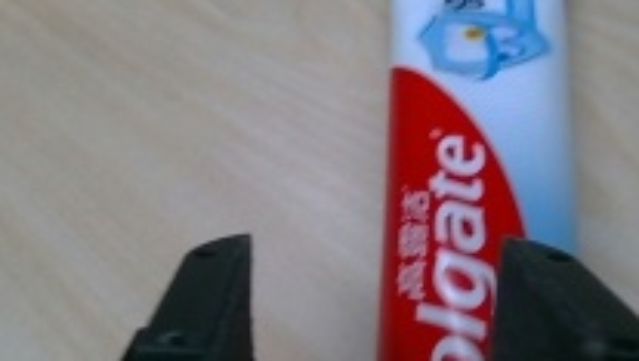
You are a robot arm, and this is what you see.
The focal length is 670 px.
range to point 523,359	3.4 in
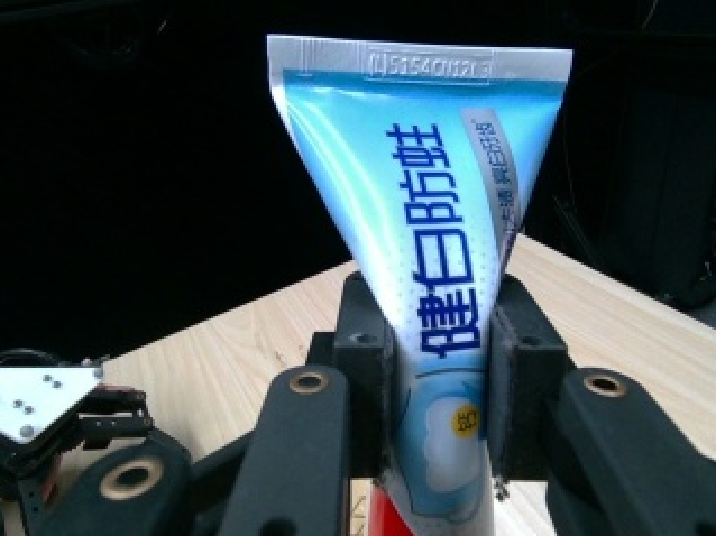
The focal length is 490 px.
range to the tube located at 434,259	3.3 in
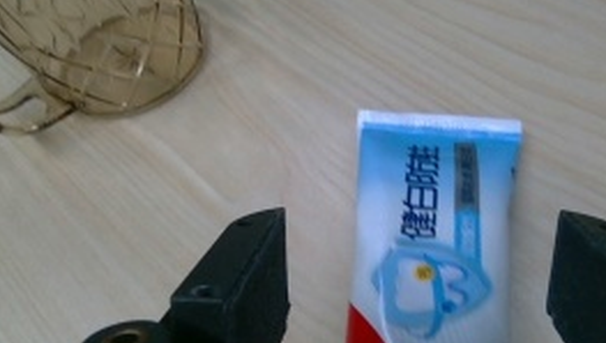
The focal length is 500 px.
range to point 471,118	6.9 in
